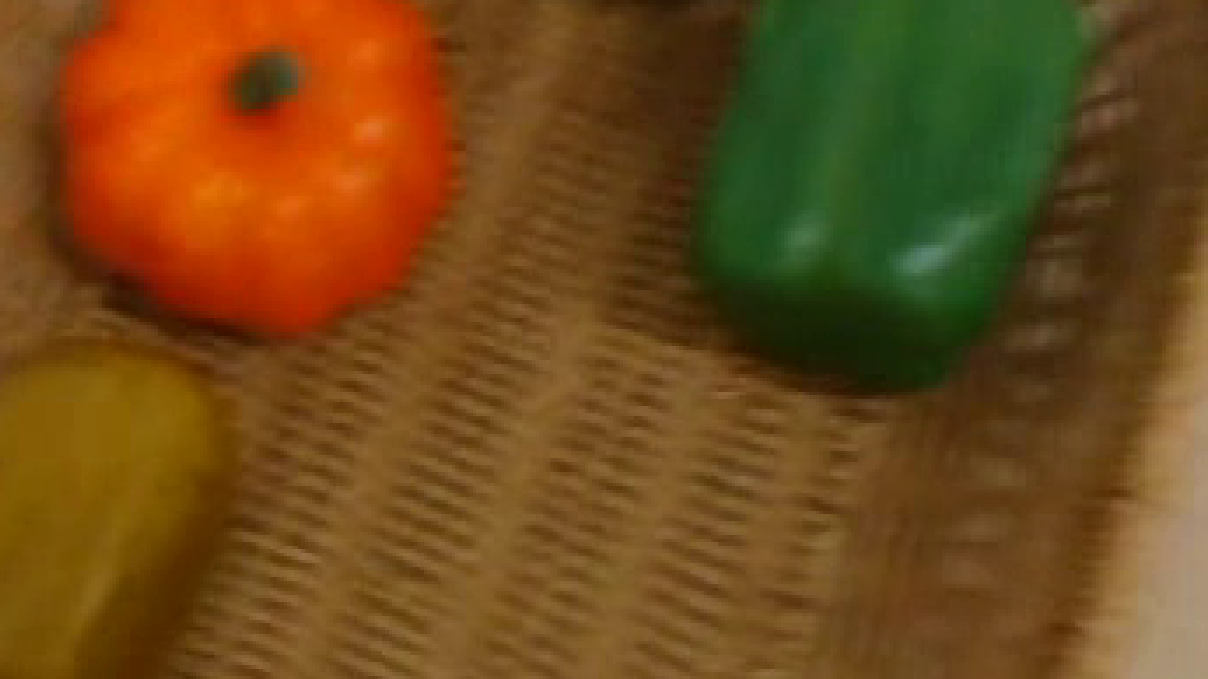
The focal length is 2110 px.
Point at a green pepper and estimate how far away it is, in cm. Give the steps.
Pixel: (894, 134)
Edges: (734, 106), (1041, 202)
Apparent size = sqrt((1041 - 734)^2 + (202 - 106)^2) = 322 px
Real size: about 5.9 cm
Distance from the camera = focal length * real size / apparent size = 2110 * 5.9 / 322 = 38.7 cm
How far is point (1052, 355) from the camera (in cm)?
41.7
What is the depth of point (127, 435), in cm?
40.9
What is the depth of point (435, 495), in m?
0.449
